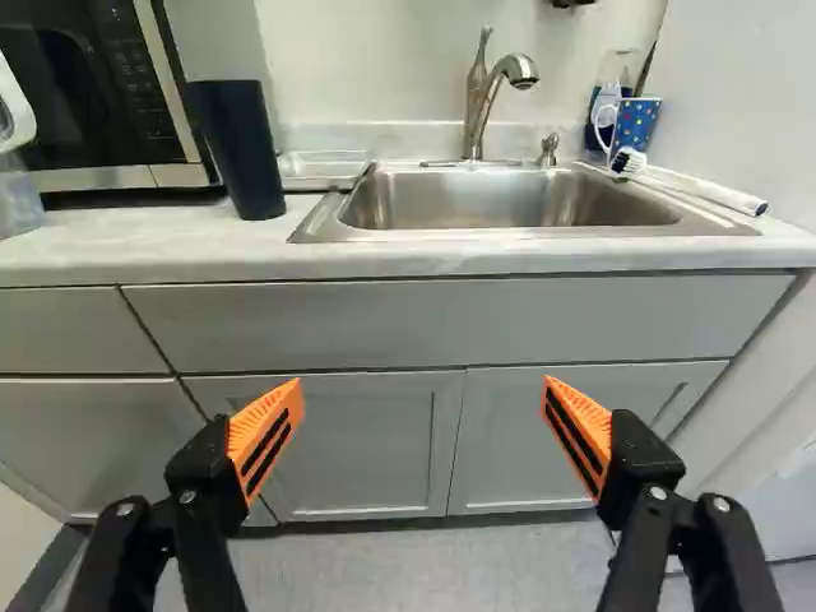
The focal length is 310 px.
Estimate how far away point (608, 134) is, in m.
0.76
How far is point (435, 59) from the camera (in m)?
0.74
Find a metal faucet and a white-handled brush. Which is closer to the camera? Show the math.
Metal faucet: pixel (514, 66), depth ≈ 53.0 cm
White-handled brush: pixel (630, 162), depth ≈ 60.0 cm
Compare the depths: 53.0 < 60.0
Answer: metal faucet
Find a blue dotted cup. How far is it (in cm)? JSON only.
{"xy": [635, 114], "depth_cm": 66.5}
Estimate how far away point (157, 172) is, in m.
0.47
